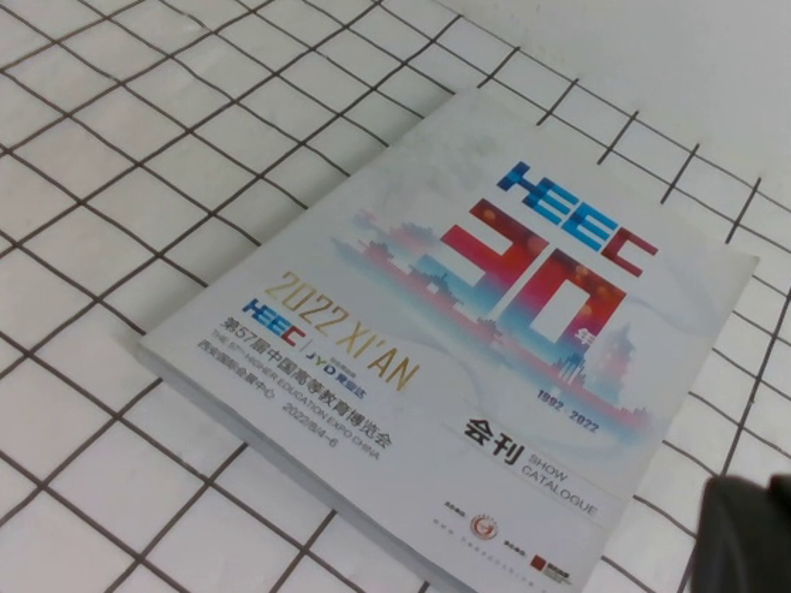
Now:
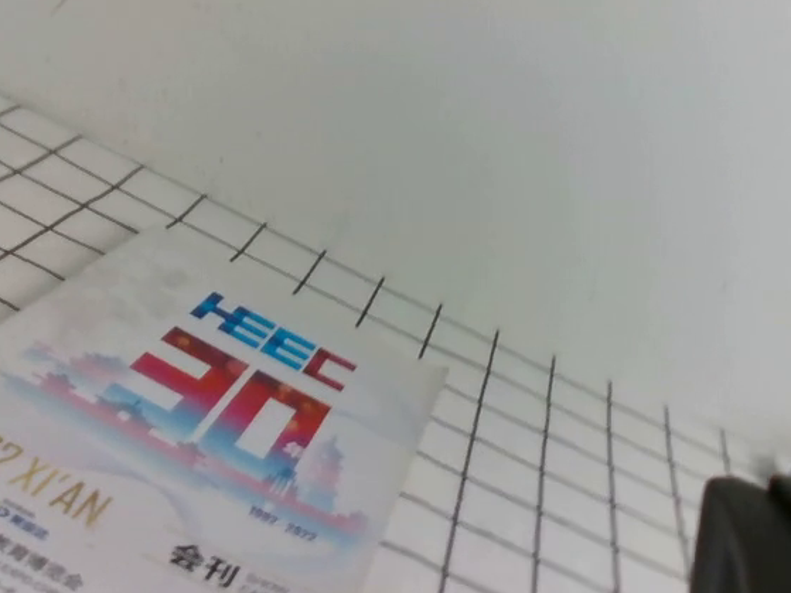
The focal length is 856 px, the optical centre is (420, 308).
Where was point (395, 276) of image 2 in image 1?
[711, 143]
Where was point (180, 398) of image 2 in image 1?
[483, 274]
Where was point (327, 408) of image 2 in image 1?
[622, 294]
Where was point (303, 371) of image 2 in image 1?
[602, 252]
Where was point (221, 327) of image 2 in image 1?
[525, 201]
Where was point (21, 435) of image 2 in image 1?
[347, 300]
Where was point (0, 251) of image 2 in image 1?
[332, 113]
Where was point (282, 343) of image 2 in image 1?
[583, 220]
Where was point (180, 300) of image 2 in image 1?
[488, 170]
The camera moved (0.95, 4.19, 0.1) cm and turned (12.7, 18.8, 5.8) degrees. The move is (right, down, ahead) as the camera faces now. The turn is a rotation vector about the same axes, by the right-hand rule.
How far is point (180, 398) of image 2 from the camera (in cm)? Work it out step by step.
Same point in image 1: (483, 274)
Lens distortion: small
Without the rotation = (483, 274) rotated by (-12.7, -18.8, -5.8) degrees = (201, 477)
Parallax in y = 477 - 398 = 79 px
Pixels from centre = 477 - 308 = 169 px
Depth = (focal length * move down - pixels from centre * move ahead) / parallax = (856 * 4.19 - 169 * 0.1) / 79 = (3586.64 - 16.9) / 79 = 3569.74 / 79 = 45.2 cm
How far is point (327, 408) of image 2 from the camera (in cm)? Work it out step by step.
Same point in image 1: (622, 294)
Lens distortion: small
Without the rotation = (622, 294) rotated by (-12.7, -18.8, -5.8) degrees = (345, 480)
Parallax in y = 480 - 408 = 72 px
Pixels from centre = 480 - 308 = 172 px
Depth = (focal length * move down - pixels from centre * move ahead) / parallax = (856 * 4.19 - 172 * 0.1) / 72 = (3586.64 - 17.2) / 72 = 3569.44 / 72 = 49.6 cm
